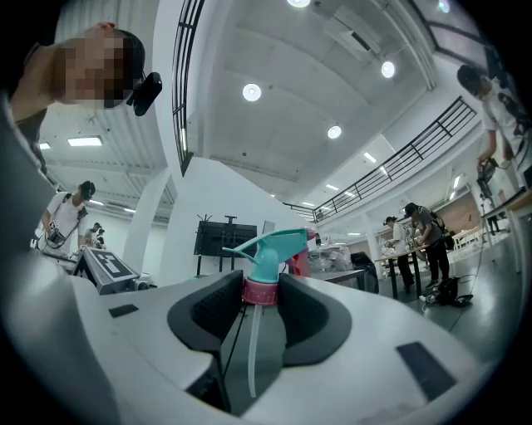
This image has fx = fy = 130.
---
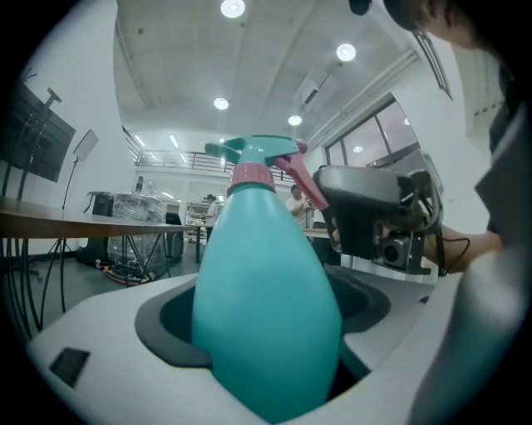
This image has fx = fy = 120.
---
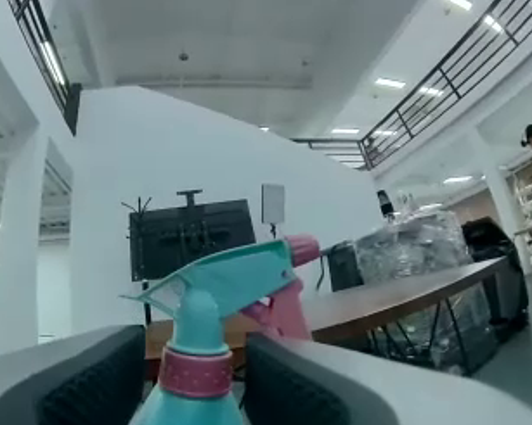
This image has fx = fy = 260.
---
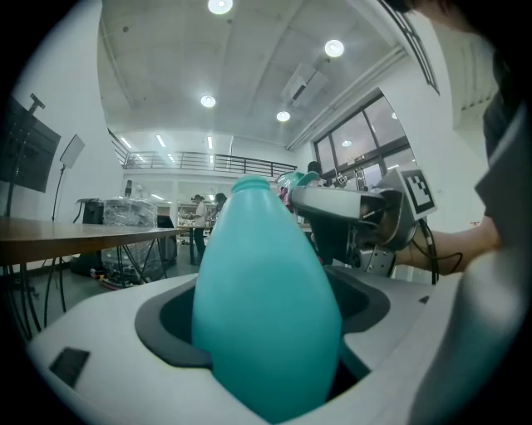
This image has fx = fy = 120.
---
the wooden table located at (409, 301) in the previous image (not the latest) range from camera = 0.5 metres.
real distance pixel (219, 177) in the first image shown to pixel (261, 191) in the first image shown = 1.1 metres.
